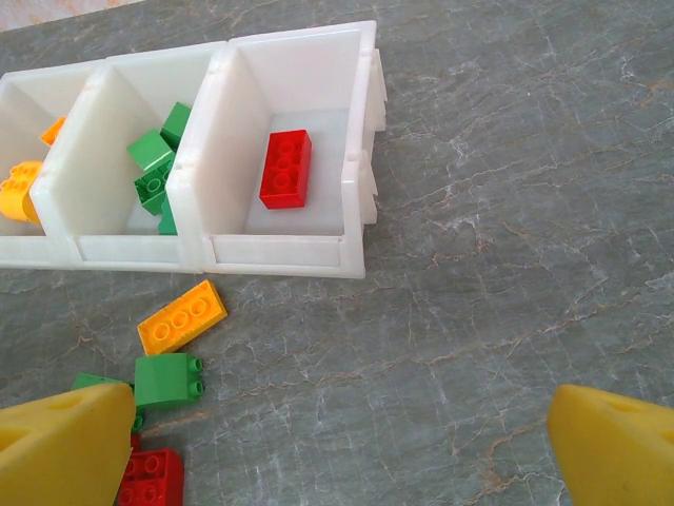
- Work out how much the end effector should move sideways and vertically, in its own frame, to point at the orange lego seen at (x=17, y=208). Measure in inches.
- 11.5in left; 2.2in down
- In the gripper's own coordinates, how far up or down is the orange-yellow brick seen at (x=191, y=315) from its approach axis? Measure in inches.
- 4.1in down
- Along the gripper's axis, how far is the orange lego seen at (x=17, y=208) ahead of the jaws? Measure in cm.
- approx. 27.8cm
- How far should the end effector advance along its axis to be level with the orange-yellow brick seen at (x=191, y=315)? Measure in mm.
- approx. 184mm
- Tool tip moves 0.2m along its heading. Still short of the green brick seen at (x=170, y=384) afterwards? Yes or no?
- no
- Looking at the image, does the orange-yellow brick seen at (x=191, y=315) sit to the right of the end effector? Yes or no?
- no
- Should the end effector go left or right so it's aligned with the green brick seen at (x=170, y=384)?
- left
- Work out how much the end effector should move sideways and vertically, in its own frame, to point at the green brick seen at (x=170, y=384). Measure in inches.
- 4.5in left; 5.0in down
